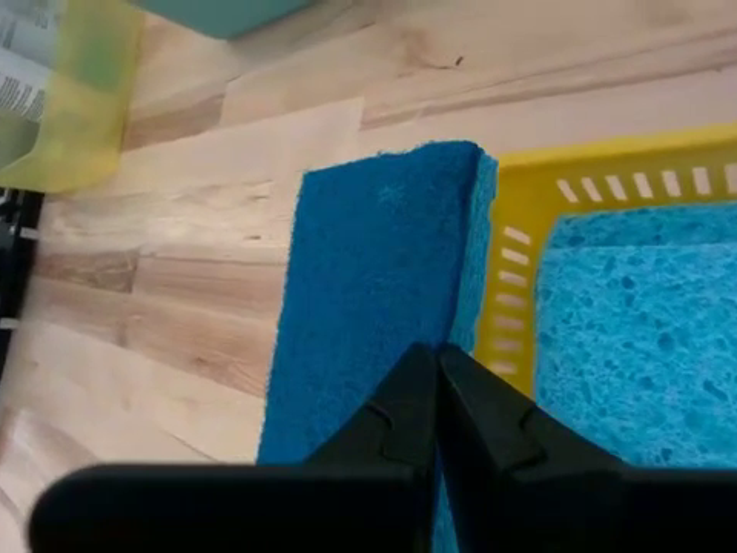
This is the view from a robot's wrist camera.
* **the spot at pixel (x=587, y=364) camera range:** 12 centimeters
* **the spot at pixel (x=192, y=341) depth value:** 35 centimeters
* **the spot at pixel (x=183, y=225) z distance from camera:** 39 centimeters
* **depth at the spot at pixel (x=145, y=62):** 49 centimeters
* **the spot at pixel (x=670, y=251) camera distance:** 12 centimeters
